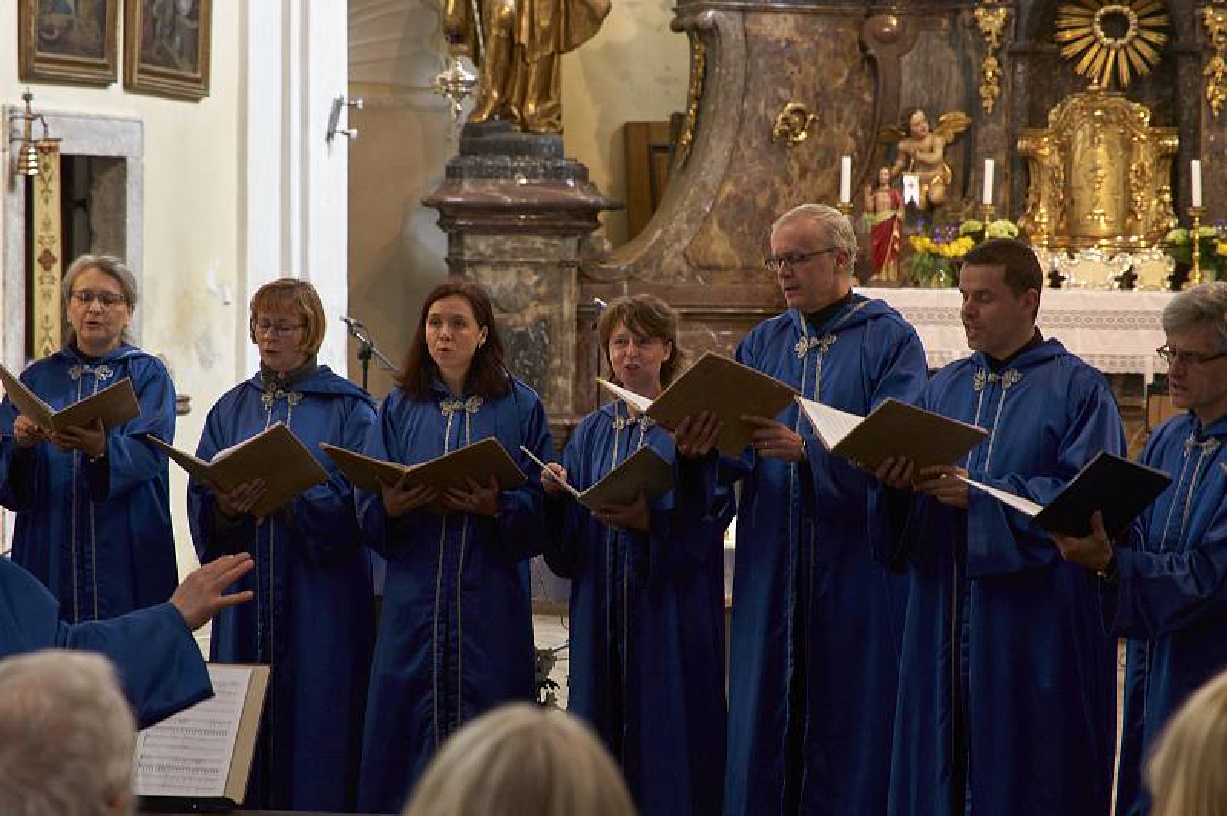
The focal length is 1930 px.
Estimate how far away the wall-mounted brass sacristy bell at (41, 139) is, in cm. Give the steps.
Endpoints: (30, 91), (30, 177)
Actual size: about 38.4 cm
Apparent size = 177 - 91 = 86 px
Depth = focal length * actual size / apparent size = 1930 * 38.4 / 86 = 861.8 cm
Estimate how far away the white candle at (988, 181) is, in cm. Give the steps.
Endpoints: (990, 157), (987, 205)
Actual size: about 32.4 cm
Apparent size = sqrt((990 - 987)^2 + (205 - 157)^2) = 48 px
Depth = focal length * actual size / apparent size = 1930 * 32.4 / 48 = 1302.8 cm
